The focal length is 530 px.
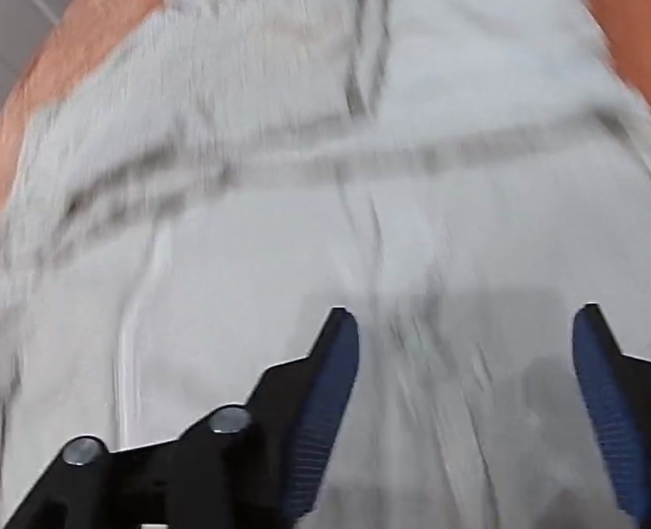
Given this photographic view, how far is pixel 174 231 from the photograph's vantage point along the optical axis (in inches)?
9.57

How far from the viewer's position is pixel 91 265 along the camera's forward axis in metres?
0.275

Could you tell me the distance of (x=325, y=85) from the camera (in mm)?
240

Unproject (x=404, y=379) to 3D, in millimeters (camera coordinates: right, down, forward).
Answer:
(23, 35, 159)

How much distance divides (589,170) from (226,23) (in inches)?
10.90

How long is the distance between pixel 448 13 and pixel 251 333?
17.2 cm

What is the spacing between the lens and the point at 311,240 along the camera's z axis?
0.645 feet

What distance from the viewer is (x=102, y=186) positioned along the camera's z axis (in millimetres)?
313

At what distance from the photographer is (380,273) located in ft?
0.582

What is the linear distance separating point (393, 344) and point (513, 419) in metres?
0.044

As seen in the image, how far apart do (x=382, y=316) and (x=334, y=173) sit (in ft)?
0.217

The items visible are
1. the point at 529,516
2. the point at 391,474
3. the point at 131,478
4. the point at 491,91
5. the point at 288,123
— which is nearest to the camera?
the point at 131,478

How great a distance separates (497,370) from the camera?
14.9 centimetres

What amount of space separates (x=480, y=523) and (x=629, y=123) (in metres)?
0.152

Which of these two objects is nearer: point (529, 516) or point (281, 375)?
point (281, 375)

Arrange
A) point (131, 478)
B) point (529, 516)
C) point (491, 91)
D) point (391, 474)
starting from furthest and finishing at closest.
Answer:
point (491, 91) → point (391, 474) → point (529, 516) → point (131, 478)

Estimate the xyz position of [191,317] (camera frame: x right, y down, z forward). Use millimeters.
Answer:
(-55, 22, 209)

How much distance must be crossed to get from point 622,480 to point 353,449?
10.4 centimetres

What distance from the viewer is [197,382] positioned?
19.3 centimetres

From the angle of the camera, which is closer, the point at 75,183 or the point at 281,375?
the point at 281,375

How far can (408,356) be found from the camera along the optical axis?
161mm

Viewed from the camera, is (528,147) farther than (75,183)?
No

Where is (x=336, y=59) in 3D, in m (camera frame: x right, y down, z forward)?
(0.003, -0.100, 0.247)
